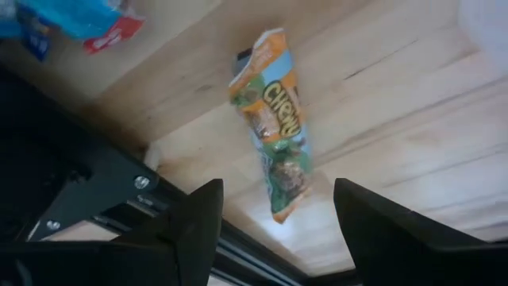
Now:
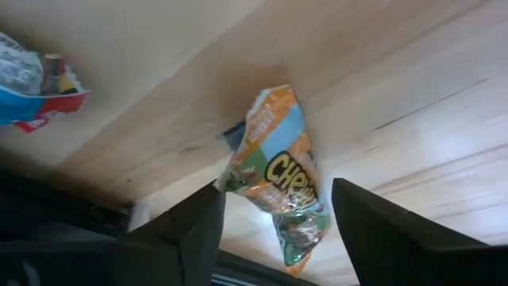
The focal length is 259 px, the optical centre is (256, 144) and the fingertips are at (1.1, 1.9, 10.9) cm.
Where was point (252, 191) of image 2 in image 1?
[252, 107]
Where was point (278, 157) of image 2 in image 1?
[272, 84]
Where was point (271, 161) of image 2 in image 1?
[268, 86]
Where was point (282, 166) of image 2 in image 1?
[275, 91]
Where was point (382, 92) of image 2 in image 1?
[351, 44]
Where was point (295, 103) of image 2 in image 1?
[286, 49]
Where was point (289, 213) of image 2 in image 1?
[277, 143]
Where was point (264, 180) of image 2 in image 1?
[262, 100]
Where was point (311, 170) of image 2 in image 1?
[296, 104]
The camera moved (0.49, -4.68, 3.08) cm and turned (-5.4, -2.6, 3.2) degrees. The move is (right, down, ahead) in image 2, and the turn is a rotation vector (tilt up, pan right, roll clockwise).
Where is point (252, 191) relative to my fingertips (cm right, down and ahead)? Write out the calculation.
Same point in image 1: (252, 107)
Lens distortion: small
Corrected for the turn = (252, 107) rotated by (5.4, 2.6, -3.2) degrees = (261, 82)
Parallax in y = 82 - 191 = -109 px
Pixels from centre = 82 - 144 = -62 px
Depth = (focal length · move down - pixels from centre · move ahead) / parallax = (259 · (-4.68) - (-62) · 3.08) / (-109) = (-1212.12 - (-190.96)) / (-109) = -1021.16 / (-109) = 9.4 cm
Right of the camera = (x - centre x) · depth / focal length = (252 - 256) · 9.4 / 259 = -0.1 cm
Down from the camera = (y - centre y) · depth / focal length = (191 - 144) · 9.4 / 259 = 1.7 cm
Offset = (right, down, depth) - fingertips = (-0.1, 1.7, 9.4) - (1.1, 1.9, 10.9) = (-1.2, -0.2, -1.5) cm
Between the fingers? yes
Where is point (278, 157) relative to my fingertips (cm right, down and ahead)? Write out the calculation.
Same point in image 1: (272, 84)
Lens distortion: small
Corrected for the turn = (272, 84) rotated by (5.4, 2.6, -3.2) degrees = (280, 56)
Parallax in y = 56 - 157 = -101 px
Pixels from centre = 56 - 144 = -88 px
Depth = (focal length · move down - pixels from centre · move ahead) / parallax = (259 · (-4.68) - (-88) · 3.08) / (-101) = (-1212.12 - (-271.04)) / (-101) = -941.08 / (-101) = 9.3 cm
Right of the camera = (x - centre x) · depth / focal length = (278 - 256) · 9.3 / 259 = 0.8 cm
Down from the camera = (y - centre y) · depth / focal length = (157 - 144) · 9.3 / 259 = 0.5 cm
Offset = (right, down, depth) - fingertips = (0.8, 0.5, 9.3) - (1.1, 1.9, 10.9) = (-0.3, -1.4, -1.6) cm
Between the fingers? no
